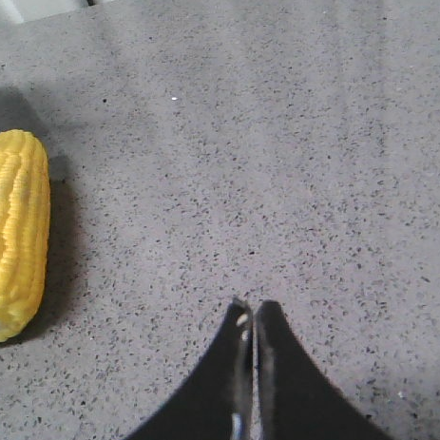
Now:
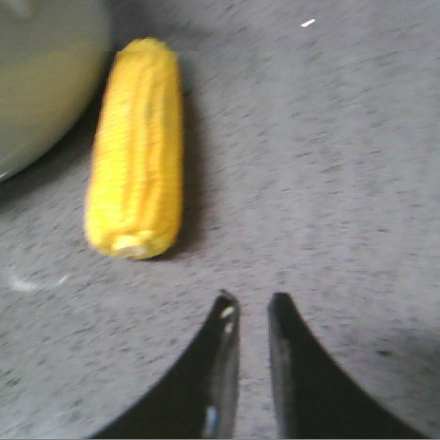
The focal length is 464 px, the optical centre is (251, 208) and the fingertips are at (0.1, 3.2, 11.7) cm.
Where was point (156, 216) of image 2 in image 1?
[5, 280]
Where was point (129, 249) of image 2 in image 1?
out of view
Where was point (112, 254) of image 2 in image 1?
out of view
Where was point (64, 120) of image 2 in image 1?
out of view
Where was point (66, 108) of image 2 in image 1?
out of view
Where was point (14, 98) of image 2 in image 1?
out of view
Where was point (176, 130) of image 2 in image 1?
[36, 205]
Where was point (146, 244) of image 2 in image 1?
out of view
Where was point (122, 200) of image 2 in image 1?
out of view
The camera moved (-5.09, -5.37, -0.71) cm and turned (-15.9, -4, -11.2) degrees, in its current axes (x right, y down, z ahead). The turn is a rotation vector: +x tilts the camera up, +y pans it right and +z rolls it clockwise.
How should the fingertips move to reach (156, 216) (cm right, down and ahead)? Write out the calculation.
Same point in image 1: (5, 280)
Lens distortion: small
With the camera's turn undone = (5, 280) rotated by (15.9, 4, 11.2) degrees = (46, 106)
Parallax in x = 46 − 156 = -110 px
Pixels from centre = 46 − 251 = -205 px
Depth = (focal length × move right − pixels from centre × move ahead) / parallax = (464 × (-5.09) − (-205) × (-0.71)) / (-110) = (-2361.76 − 145.55) / (-110) = -2507.31 / (-110) = 22.8 cm
Right of the camera = (x − centre x) × depth / focal length = (156 − 251) × 22.8 / 464 = -4.7 cm
Down from the camera = (y − centre y) × depth / focal length = (216 − 208) × 22.8 / 464 = 0.4 cm
From the fingertips = (right, down, depth) − fingertips = (-4.7, 0.4, 22.8) − (0.1, 3.2, 11.7) = (-4.8, -2.8, 11.1) cm
Would the fingertips close on that exact spot? no
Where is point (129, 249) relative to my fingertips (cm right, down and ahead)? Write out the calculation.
Same point in image 1: out of view, so can't triangulate
Estimated depth ≈ 24.0 cm
Right of the camera = (x − centre x) × depth / focal length = (129 − 251) × 24.0 / 464 = -6.3 cm
Down from the camera = (y − centre y) × depth / focal length = (249 − 208) × 24.0 / 464 = 2.1 cm
From the fingertips = (right, down, depth) − fingertips = (-6.3, 2.1, 24.0) − (0.1, 3.2, 11.7) = (-6.4, -1.1, 12.3) cm
Would the fingertips close on that exact spot? no
